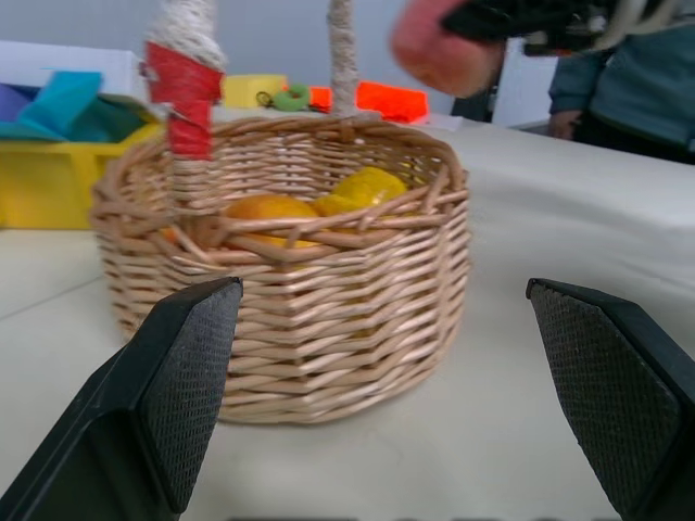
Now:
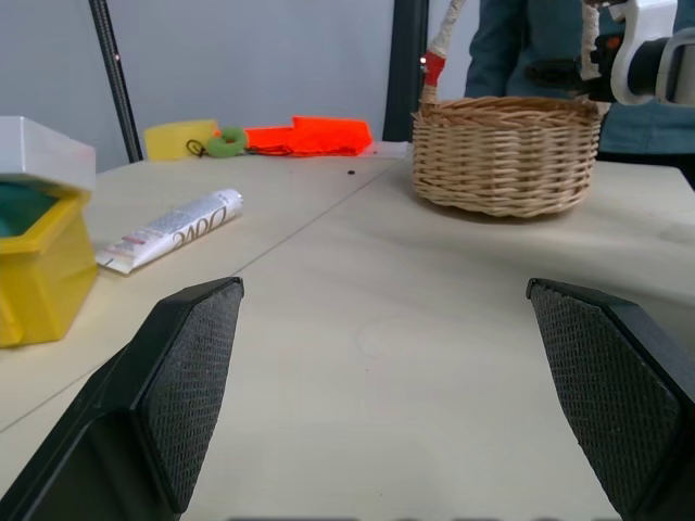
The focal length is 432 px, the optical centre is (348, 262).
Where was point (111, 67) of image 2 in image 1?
hidden
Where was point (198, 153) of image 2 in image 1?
[266, 104]
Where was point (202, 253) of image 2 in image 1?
hidden
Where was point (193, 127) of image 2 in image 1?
[265, 80]
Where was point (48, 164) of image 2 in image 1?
[143, 92]
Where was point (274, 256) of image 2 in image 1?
hidden
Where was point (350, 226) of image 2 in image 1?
hidden
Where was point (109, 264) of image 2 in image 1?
hidden
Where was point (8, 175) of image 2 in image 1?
[114, 96]
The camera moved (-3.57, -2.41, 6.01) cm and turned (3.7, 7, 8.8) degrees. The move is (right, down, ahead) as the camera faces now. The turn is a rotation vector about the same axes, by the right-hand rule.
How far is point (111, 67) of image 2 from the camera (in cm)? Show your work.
In image 1: hidden, so can't triangulate
Depth ≈ 79.7 cm
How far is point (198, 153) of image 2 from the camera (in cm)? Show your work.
In image 1: (266, 104)
Lens distortion: small
Corrected for the turn = (266, 104) rotated by (-3.7, -7, -8.8) degrees = (190, 149)
Parallax in x = 190 − 198 = -8 px, too small to triangulate
Depth ≈ 73.0 cm
